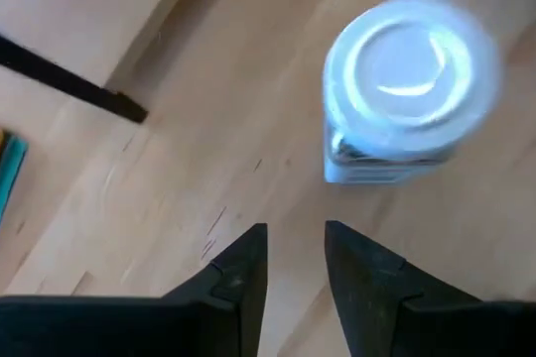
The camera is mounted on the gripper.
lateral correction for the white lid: right
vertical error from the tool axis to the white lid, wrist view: up: 0.052 metres
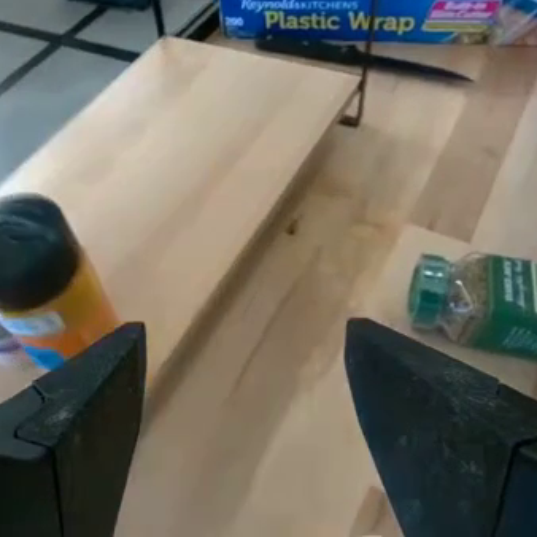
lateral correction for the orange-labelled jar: left
